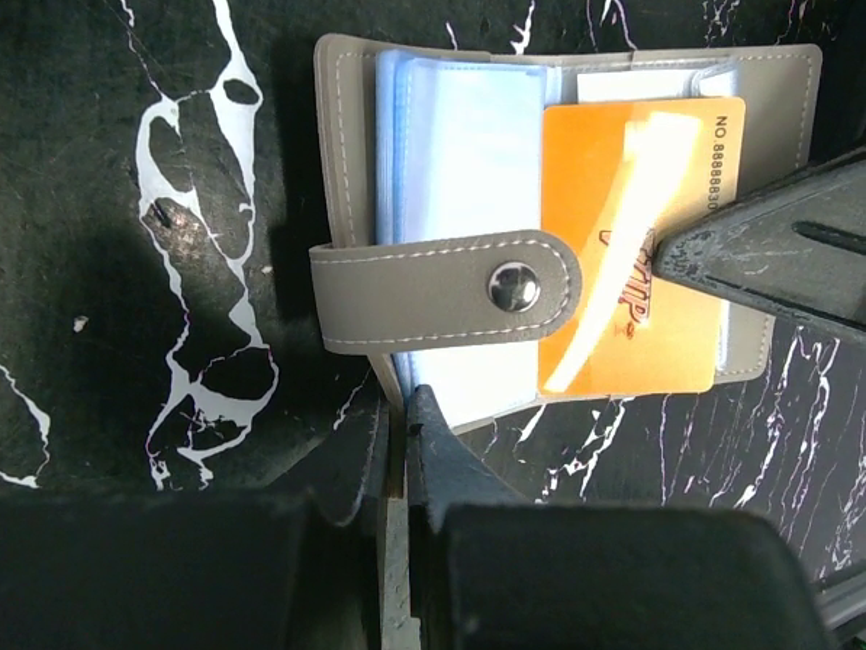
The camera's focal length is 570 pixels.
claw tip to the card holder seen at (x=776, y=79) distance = 0.142 m.
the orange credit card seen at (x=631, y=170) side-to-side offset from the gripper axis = Right: 0.065 m.
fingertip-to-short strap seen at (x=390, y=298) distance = 0.046 m.
